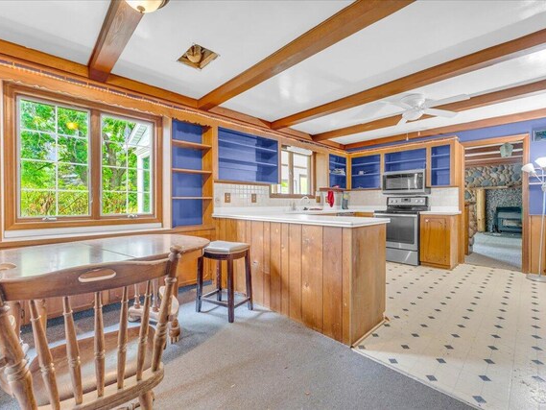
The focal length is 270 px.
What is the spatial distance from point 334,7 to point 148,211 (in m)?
2.91

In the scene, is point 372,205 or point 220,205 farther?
point 372,205

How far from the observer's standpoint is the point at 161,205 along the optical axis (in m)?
3.44

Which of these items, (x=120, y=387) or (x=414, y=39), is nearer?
(x=120, y=387)

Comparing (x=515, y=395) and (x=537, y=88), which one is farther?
(x=537, y=88)

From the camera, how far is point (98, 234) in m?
2.81

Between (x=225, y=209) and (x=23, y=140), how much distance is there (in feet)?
7.08

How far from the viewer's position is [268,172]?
4623 millimetres

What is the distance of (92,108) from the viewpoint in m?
2.97

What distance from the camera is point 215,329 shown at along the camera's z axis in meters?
2.33

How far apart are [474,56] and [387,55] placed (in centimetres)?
77

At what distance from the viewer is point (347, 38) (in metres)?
2.17

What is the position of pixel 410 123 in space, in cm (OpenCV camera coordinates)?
(230, -136, 440)

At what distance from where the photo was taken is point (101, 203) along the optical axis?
3.04 metres

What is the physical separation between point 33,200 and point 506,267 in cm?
631

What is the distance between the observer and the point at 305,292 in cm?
234

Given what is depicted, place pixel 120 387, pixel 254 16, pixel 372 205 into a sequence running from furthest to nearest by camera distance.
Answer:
pixel 372 205 → pixel 254 16 → pixel 120 387

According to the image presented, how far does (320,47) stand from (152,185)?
2.50 meters

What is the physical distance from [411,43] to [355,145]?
3.83 metres

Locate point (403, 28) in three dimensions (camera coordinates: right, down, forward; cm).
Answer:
(99, -134, 201)

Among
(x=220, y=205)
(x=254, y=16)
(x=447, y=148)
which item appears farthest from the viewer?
(x=447, y=148)

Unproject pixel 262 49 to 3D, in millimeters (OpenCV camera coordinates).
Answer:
(-84, -1351, 2365)

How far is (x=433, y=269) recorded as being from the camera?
416 centimetres
